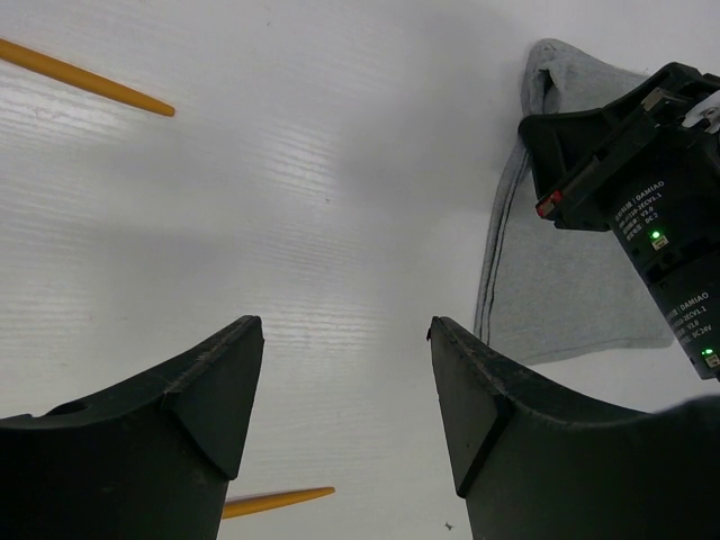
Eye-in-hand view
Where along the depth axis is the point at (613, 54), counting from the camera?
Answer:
13.7 inches
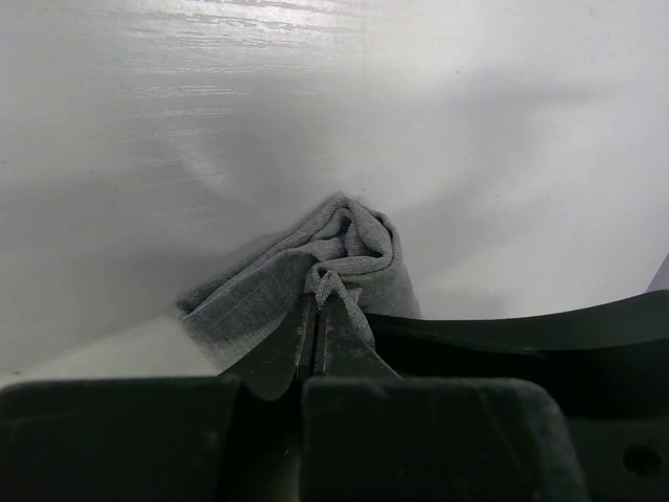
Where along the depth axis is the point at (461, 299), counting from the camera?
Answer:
10.2 inches
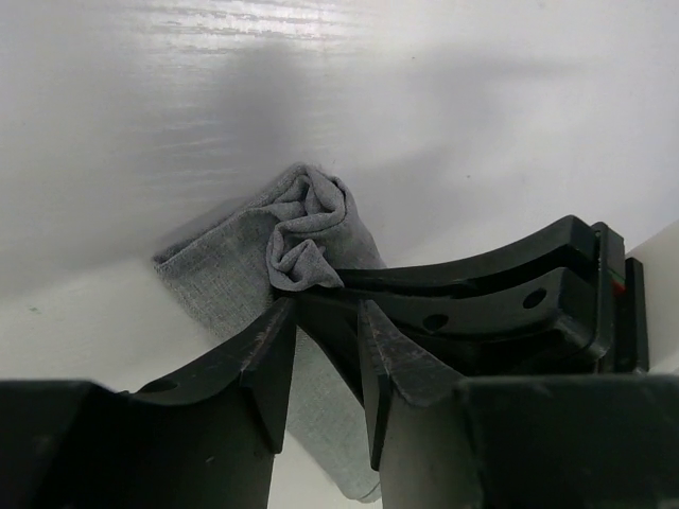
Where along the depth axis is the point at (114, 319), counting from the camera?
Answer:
6.4 inches
